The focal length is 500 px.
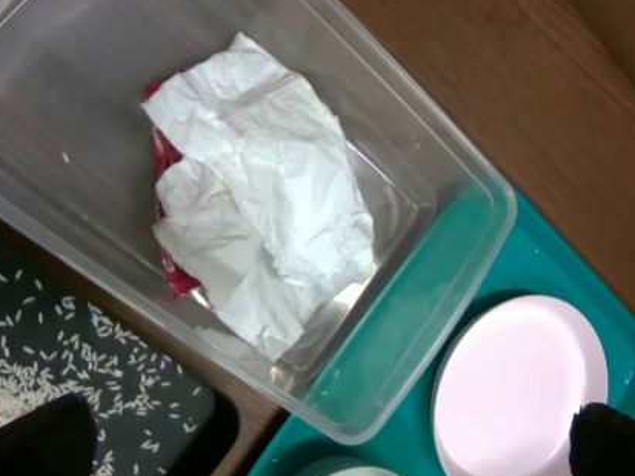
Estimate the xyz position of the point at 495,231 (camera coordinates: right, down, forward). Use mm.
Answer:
(111, -4, 307)

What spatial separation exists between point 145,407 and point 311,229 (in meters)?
0.164

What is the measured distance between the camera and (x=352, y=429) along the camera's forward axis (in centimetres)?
28.2

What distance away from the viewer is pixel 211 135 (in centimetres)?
29.1

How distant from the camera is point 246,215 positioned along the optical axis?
29.9 centimetres

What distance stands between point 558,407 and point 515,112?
0.273 meters

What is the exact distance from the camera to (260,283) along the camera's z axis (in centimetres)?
31.7

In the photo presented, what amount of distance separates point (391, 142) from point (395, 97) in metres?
0.081

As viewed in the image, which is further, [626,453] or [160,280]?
[160,280]

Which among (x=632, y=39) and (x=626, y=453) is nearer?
(x=626, y=453)

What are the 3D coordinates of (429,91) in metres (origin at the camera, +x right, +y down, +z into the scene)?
(0.091, -0.119, 0.403)

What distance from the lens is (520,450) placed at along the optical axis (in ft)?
1.439

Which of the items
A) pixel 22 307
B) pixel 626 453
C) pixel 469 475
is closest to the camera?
pixel 626 453

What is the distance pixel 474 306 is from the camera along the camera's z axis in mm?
419

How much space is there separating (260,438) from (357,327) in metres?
0.108

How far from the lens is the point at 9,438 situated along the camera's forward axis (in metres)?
0.074

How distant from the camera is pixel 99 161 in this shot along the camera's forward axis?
12.67 inches

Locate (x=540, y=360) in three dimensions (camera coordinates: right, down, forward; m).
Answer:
(0.201, 0.110, 0.440)

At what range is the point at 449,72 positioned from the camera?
1.338 ft

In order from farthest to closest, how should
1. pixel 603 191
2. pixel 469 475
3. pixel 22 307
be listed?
pixel 603 191
pixel 469 475
pixel 22 307

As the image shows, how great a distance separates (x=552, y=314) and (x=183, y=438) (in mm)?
319

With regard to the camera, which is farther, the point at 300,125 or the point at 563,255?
the point at 563,255

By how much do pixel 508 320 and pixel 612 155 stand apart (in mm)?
199
